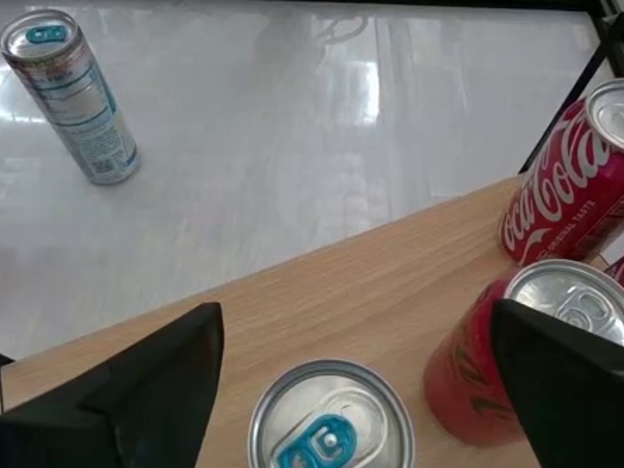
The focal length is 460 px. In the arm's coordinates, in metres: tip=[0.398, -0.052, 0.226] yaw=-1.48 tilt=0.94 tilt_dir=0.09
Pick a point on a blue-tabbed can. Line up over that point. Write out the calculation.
Blue-tabbed can: pixel (330, 435)
Where the gripper would land: (344, 385)
Gap right in the image ≈ -0.005 m
Gap up in the image ≈ -0.015 m
Image right, in the arm's axes = (cos(yaw), sin(yaw)) = (cos(-1.48), sin(-1.48)) = (0.091, -0.996)
Image up, in the arm's axes = (-sin(yaw), cos(yaw)) = (0.996, 0.091)
Move = gap right × image right + gap up × image up = -0.005 × (0.091, -0.996) + (-0.015) × (0.996, 0.091) = (-0.015, 0.004) m
Goal = tip + move = (0.398, -0.052) + (-0.015, 0.004) = (0.383, -0.048) m
Length of the move = √((-0.015)² + 0.004²) = 0.016 m
Already lined up (within 0.02 m)? 0.016 < 0.02, so yes
